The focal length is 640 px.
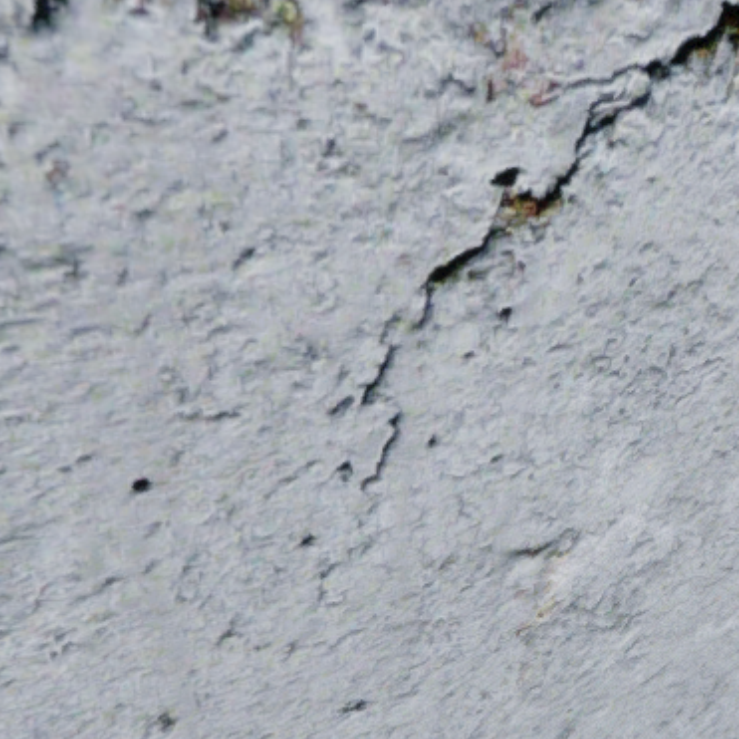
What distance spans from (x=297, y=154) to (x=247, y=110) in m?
0.09

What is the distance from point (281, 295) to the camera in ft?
3.14

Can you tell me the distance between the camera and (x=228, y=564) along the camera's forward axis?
118 centimetres

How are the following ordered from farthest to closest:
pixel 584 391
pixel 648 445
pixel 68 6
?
1. pixel 648 445
2. pixel 584 391
3. pixel 68 6

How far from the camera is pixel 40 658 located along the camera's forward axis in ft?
3.70

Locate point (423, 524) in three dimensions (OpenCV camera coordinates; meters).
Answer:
(0.11, 0.30, 1.31)

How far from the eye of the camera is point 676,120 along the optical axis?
105cm

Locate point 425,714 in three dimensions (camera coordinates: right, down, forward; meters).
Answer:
(0.15, 0.82, 1.64)

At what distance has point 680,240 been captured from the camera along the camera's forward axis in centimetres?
119

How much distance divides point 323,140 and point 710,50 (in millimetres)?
709

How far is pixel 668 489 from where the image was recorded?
159 centimetres

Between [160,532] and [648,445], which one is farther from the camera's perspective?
[648,445]

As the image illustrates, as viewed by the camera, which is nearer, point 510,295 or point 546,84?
point 546,84

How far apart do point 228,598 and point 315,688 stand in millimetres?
366

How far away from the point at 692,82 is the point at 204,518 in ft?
3.66

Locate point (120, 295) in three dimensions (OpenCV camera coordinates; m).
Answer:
(-0.33, -0.10, 0.87)

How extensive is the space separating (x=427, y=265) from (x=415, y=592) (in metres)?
0.74

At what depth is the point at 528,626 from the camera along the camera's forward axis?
1641mm

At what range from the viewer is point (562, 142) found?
99cm

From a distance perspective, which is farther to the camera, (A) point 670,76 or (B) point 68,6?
(A) point 670,76

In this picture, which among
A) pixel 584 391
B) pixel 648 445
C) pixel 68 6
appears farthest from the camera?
pixel 648 445

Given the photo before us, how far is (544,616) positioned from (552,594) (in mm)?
72

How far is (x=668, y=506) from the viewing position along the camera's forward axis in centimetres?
163
